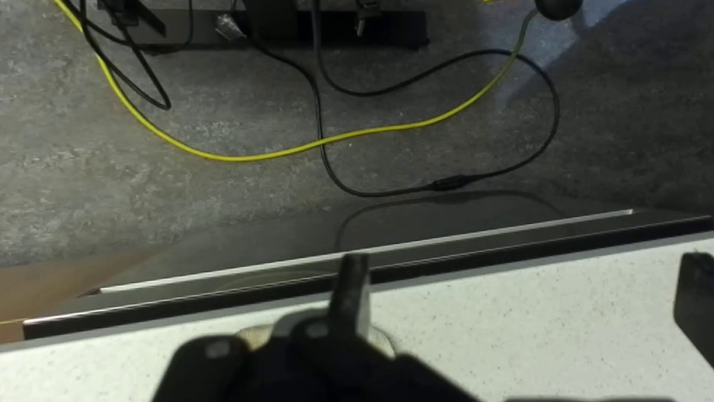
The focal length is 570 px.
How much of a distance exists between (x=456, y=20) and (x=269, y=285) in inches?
39.10

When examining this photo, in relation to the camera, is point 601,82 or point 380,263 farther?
point 601,82

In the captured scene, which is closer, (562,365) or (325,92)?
(562,365)

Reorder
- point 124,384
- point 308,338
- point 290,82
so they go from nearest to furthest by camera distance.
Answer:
point 308,338, point 124,384, point 290,82

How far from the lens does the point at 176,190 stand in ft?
4.169

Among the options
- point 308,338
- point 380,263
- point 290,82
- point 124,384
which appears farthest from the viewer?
point 290,82

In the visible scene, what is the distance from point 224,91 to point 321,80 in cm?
20.9

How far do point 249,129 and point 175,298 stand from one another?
0.859 meters

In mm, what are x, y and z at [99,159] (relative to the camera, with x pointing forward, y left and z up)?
(1251, 535, 87)

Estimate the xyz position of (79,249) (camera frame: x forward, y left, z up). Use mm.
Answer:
(1269, 583, -102)

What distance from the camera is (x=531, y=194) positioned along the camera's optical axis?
4.293 feet

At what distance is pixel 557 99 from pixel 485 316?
101.6 centimetres

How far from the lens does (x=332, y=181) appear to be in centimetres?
128.8

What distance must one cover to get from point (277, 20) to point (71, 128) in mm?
510

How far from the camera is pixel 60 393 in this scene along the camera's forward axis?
1.343ft

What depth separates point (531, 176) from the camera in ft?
4.328

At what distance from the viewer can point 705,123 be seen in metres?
1.328

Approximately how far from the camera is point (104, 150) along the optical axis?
1.249 meters

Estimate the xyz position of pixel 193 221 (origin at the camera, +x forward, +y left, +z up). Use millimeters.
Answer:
(1281, 352, -46)

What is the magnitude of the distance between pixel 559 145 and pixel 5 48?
1.200 m

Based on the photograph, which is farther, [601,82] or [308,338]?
[601,82]

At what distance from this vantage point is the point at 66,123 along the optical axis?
1239 mm

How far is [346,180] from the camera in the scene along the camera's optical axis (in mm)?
1297
